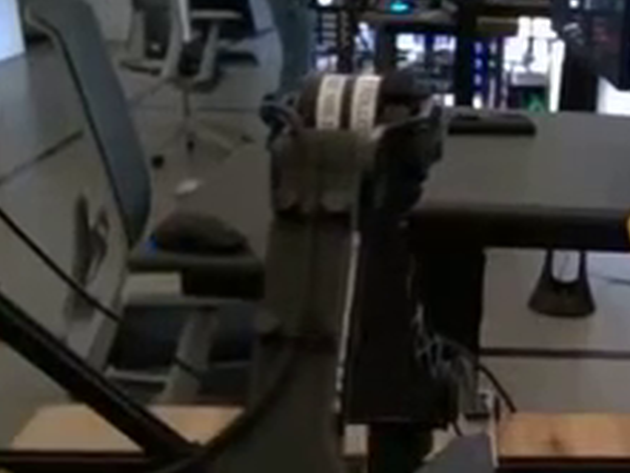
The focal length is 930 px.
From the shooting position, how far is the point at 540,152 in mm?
1337

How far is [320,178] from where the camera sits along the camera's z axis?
1.456 feet

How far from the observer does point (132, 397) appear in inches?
30.27

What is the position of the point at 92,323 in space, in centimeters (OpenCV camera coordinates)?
(-38.4, 16.0, 177.5)

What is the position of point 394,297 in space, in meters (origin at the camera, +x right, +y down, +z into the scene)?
(0.057, 0.043, 0.650)

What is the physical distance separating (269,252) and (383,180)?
0.076m

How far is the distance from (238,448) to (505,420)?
0.539 m

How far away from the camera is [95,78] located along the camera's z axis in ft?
5.796

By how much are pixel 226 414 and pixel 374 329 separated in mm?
310

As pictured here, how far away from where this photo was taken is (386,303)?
656mm

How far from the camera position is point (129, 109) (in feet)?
6.189

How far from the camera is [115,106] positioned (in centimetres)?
180.9

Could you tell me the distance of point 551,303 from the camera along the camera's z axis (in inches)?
125.31

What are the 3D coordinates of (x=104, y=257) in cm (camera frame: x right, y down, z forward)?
(-38.3, 4.5, 187.6)

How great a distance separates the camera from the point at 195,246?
1195 millimetres
